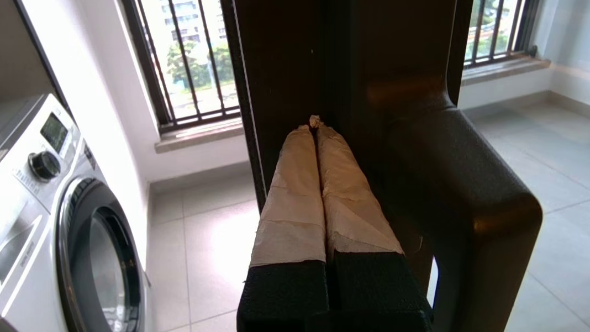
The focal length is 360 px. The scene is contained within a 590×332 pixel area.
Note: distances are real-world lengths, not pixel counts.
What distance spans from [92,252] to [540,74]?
244.2 cm

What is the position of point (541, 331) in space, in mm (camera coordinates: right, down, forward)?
(776, 523, 1152)

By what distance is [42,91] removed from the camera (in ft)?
2.982

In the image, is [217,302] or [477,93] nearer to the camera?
[217,302]

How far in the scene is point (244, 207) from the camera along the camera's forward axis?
170.0 centimetres

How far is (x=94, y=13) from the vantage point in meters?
1.402

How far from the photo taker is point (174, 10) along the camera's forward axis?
1.585 m

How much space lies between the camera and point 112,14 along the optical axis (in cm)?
143.5

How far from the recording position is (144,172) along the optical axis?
5.794 feet

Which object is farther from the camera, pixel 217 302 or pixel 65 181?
pixel 217 302

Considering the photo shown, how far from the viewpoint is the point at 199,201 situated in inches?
69.33

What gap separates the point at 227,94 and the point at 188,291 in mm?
986

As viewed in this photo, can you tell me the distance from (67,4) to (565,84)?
8.296 feet

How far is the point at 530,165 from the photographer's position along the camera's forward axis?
5.803 feet

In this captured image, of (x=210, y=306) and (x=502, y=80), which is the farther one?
(x=502, y=80)

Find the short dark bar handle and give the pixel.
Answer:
[458, 192]

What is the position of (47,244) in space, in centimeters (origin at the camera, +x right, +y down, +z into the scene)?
(-45.2, 14.3, 63.2)

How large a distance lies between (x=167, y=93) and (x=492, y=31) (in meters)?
1.958
